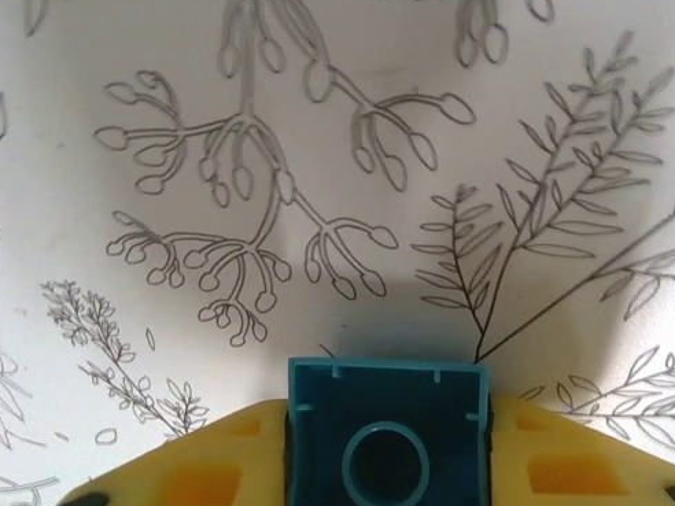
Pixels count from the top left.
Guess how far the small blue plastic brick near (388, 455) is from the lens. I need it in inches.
It's about 3.6 in away.
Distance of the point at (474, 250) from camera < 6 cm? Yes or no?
no
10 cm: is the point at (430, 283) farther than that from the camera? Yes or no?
no
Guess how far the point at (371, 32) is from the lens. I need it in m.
Estimated at 0.068 m.
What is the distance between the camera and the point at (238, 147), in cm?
I'd estimate 8.3 cm.
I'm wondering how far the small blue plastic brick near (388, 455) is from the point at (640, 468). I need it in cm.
Approximately 3.9 cm.
